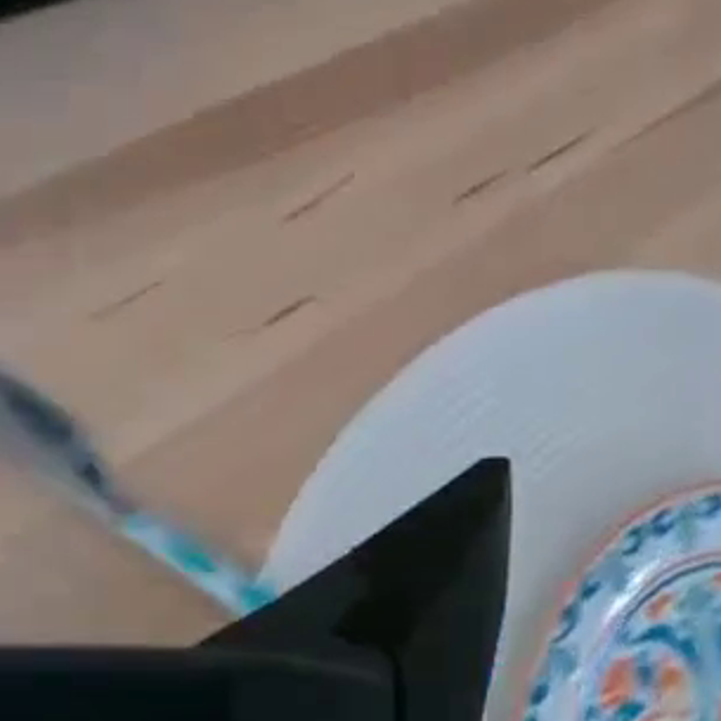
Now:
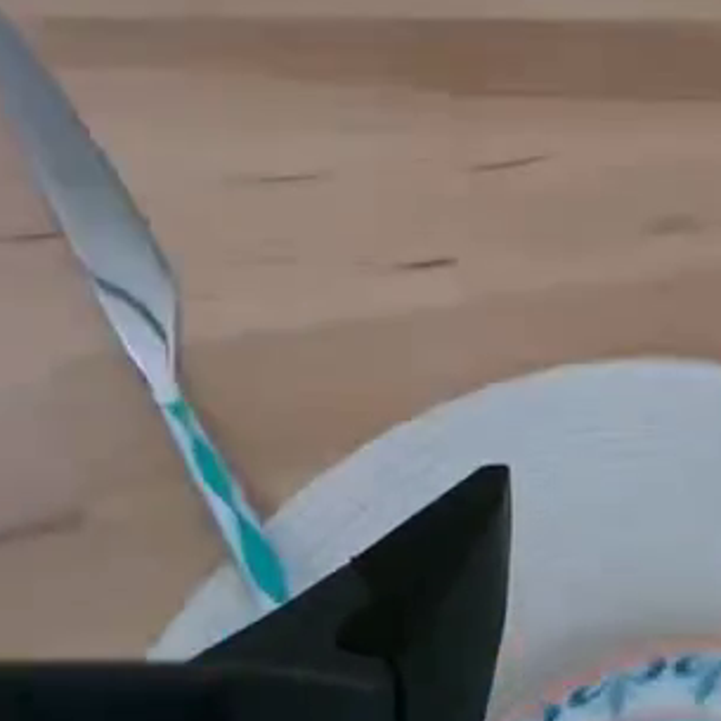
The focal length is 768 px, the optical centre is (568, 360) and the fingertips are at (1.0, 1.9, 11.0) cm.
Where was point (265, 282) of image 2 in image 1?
[164, 384]
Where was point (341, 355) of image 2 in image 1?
[258, 411]
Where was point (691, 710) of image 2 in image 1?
[683, 558]
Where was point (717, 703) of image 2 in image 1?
[701, 543]
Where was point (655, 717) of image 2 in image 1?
[657, 578]
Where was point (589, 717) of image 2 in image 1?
[604, 602]
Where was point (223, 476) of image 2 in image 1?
[206, 557]
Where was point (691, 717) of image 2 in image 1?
[686, 564]
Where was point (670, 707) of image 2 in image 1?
[665, 565]
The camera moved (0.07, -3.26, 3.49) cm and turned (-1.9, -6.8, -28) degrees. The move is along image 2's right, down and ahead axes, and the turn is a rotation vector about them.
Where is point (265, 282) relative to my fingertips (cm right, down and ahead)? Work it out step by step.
Same point in image 1: (164, 384)
Lens distortion: small
Corrected for the turn = (164, 384) rotated by (1.9, 6.8, 28) degrees = (309, 197)
Shift in y = 197 - 282 = -85 px
Pixels from centre = 197 - 360 = -163 px
Depth = (focal length * move down - pixels from centre * move ahead) / shift = (768 * (-3.26) - (-163) * 3.49) / (-85) = (-2503.68 - (-568.87)) / (-85) = -1934.81 / (-85) = 22.8 cm
Right of the camera = (x - centre x) * depth / focal length = (265 - 568) * 22.8 / 768 = -9.0 cm
Down from the camera = (y - centre y) * depth / focal length = (282 - 360) * 22.8 / 768 = -2.3 cm
Offset = (right, down, depth) - fingertips = (-9.0, -2.3, 22.8) - (1.0, 1.9, 11.0) = (-10.0, -4.2, 11.8) cm
Is that point where the fingertips would close? no
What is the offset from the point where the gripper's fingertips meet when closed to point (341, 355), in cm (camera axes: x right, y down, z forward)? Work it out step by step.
Same point in image 1: (258, 411)
Lens distortion: small
Corrected for the turn = (258, 411) rotated by (1.9, 6.8, 28) degrees = (374, 261)
Shift in y = 261 - 355 = -94 px
Pixels from centre = 261 - 360 = -99 px
Depth = (focal length * move down - pixels from centre * move ahead) / shift = (768 * (-3.26) - (-99) * 3.49) / (-94) = (-2503.68 - (-345.51)) / (-94) = -2158.17 / (-94) = 23.0 cm
Right of the camera = (x - centre x) * depth / focal length = (341 - 568) * 23.0 / 768 = -6.8 cm
Down from the camera = (y - centre y) * depth / focal length = (355 - 360) * 23.0 / 768 = -0.1 cm
Offset = (right, down, depth) - fingertips = (-6.8, -0.1, 23.0) - (1.0, 1.9, 11.0) = (-7.8, -2.0, 12.0) cm
Is that point where the fingertips would close? no
